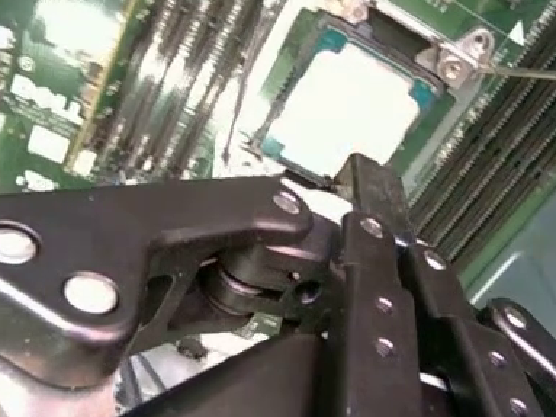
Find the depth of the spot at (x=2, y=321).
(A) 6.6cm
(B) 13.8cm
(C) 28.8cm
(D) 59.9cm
A
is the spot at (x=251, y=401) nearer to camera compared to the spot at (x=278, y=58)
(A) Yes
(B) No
A
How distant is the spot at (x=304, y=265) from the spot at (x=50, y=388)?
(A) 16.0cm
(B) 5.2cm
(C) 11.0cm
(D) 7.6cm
B
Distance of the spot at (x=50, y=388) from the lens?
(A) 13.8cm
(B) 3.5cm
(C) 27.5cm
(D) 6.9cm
D
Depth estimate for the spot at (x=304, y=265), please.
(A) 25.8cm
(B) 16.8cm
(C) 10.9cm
C
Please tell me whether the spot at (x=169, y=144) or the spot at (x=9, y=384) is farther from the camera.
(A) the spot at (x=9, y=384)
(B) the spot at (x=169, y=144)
B
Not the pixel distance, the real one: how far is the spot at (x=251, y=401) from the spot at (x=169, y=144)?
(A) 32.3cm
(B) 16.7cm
B
